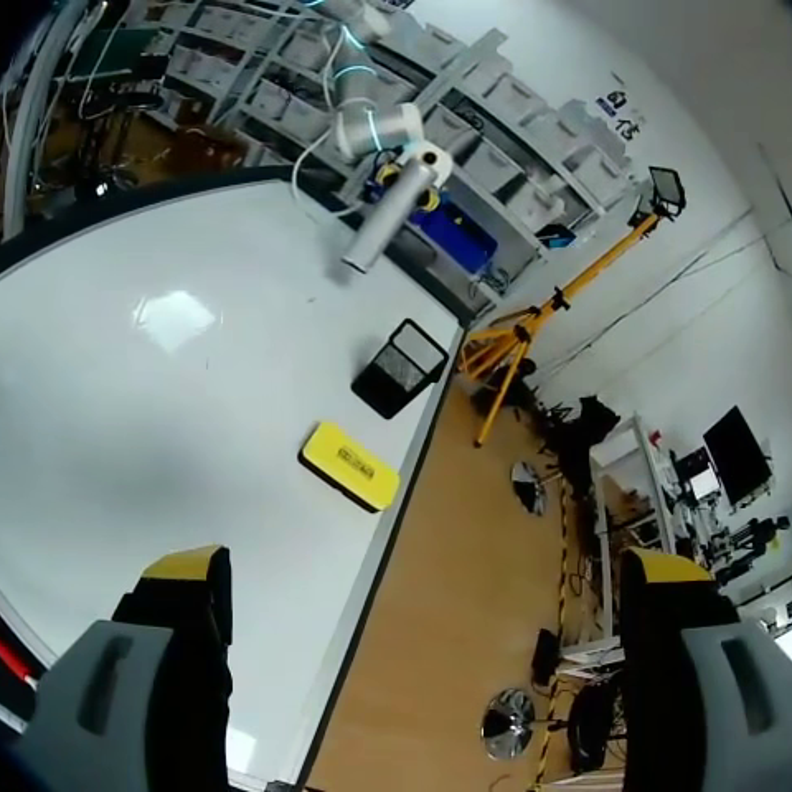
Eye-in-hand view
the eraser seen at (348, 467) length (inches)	4.4
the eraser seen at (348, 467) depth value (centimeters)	35.3
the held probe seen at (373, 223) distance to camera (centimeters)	44.3
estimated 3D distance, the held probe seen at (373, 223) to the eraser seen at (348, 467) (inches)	13.2
